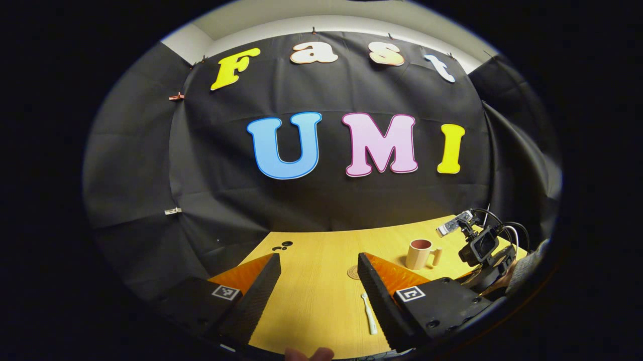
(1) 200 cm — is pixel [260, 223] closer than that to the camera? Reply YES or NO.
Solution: YES.
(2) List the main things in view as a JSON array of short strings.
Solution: ["gripper jaws", "square black and white markers", "wooden table", "mug", "slim pale utensil-like object", "small dark items", "camera-like device with cables", "black cloth backdrop", "colourful letters", "clips"]
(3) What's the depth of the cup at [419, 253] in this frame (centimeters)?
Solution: 37.8 cm.
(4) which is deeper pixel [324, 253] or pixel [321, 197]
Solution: Pixel [321, 197].
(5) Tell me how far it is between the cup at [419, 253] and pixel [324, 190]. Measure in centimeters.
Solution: 49.0 cm.
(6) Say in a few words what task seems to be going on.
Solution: Possibly picking up tabletop items with a gripper; the exact task is unclear.
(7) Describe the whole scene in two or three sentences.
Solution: A fisheye view shows a gripper with two black and orange jaws, each carrying a square black and white marker, reaching over a light wooden table. On the table are a mug, a slim pale utensil-like object and a few small dark items, with a camera-like device and cables at the right. Behind it hangs a black cloth decorated with colourful letters spelling "Fast UMI".
